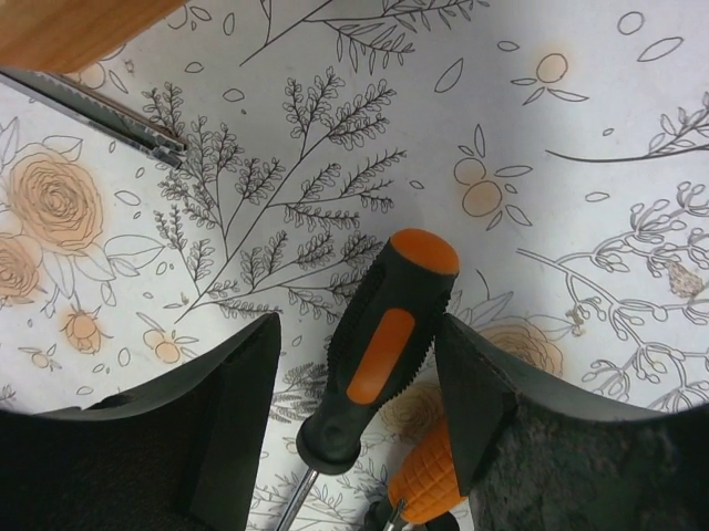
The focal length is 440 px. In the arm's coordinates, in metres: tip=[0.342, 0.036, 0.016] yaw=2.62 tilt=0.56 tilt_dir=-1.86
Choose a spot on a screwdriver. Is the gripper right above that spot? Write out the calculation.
Screwdriver: at (390, 321)
Going straight down, the gripper lands at: (356, 324)
Error right in the image ~ 0.013 m
Error up in the image ~ 0.010 m
Image right, in the arm's axes = (cos(yaw), sin(yaw)) = (cos(2.62), sin(2.62)) = (-0.867, 0.498)
Image up, in the arm's axes = (-sin(yaw), cos(yaw)) = (-0.498, -0.867)
Move = error right * image right + error up * image up = 0.013 * (-0.867, 0.498) + 0.010 * (-0.498, -0.867) = (-0.016, -0.002) m
New position = tip + move = (0.342, 0.036) + (-0.016, -0.002) = (0.326, 0.034) m
Length of the move = sqrt((-0.016)**2 + (-0.002)**2) = 0.016 m
Lined up (within 0.02 m)? 0.016 < 0.02, so yes
